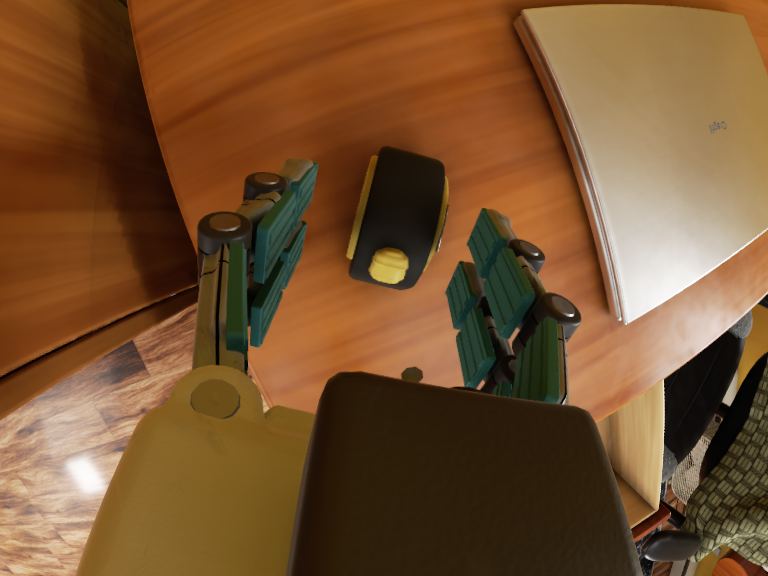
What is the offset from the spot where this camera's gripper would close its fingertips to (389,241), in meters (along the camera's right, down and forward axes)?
(0.001, -0.005, 0.007)

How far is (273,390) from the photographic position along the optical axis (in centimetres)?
23.1

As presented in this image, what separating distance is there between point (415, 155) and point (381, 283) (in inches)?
2.50

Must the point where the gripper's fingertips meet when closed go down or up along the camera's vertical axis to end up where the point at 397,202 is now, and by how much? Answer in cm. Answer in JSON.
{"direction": "up", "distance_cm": 2.1}

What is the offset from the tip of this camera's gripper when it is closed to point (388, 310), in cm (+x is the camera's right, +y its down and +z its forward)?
(0.2, 2.8, 8.0)

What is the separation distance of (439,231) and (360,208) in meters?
0.036

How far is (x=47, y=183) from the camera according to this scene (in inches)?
6.52

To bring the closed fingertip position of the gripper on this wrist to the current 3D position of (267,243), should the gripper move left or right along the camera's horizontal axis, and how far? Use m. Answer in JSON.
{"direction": "left", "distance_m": 0.033}

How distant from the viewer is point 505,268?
0.120 meters

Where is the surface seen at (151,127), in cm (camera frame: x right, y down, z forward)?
(-26.8, -18.5, 34.6)

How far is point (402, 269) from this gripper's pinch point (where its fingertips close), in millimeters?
14

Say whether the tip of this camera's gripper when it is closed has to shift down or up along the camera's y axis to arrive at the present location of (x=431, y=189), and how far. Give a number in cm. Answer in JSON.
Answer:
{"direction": "up", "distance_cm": 2.8}

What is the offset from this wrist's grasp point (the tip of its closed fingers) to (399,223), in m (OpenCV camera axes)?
(0.005, -0.012, 0.005)

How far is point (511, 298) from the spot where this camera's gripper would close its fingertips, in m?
0.056

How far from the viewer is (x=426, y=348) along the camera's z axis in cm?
23.5

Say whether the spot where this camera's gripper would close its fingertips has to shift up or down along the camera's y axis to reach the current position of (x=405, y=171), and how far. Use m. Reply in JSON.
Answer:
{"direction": "up", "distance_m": 0.036}

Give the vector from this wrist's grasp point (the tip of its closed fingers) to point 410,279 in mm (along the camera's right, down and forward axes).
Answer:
(11, 11, 19)

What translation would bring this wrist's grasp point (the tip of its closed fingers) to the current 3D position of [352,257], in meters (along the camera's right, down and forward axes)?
(-0.016, 0.000, 0.029)

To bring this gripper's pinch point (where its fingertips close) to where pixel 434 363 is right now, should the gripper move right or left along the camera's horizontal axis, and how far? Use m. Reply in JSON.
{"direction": "right", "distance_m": 0.032}
